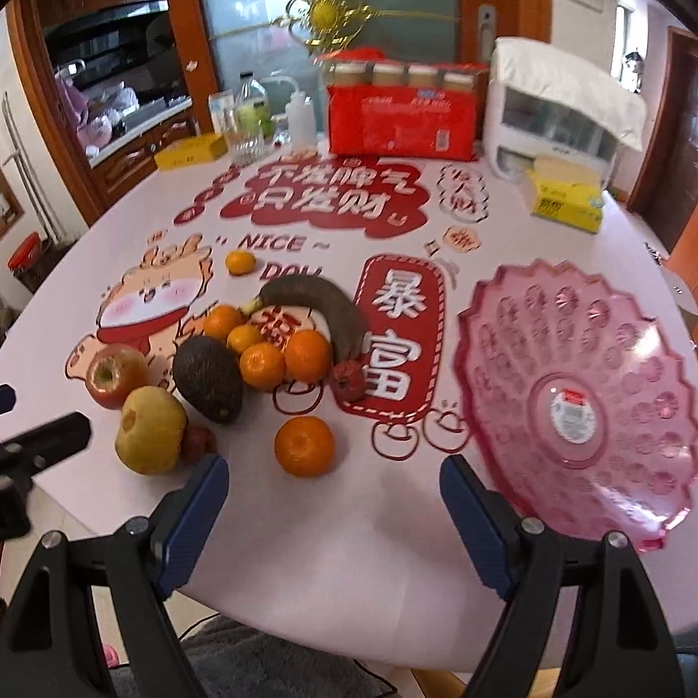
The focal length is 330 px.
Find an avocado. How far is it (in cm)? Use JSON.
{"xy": [208, 378], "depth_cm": 24.5}
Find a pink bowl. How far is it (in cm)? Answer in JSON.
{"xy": [575, 408], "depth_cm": 24.5}
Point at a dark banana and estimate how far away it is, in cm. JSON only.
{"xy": [328, 311], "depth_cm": 30.3}
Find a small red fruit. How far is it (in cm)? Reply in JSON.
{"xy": [348, 380], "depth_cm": 25.9}
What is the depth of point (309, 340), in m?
0.263
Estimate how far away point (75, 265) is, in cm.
45.7
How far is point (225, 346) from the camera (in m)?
0.268
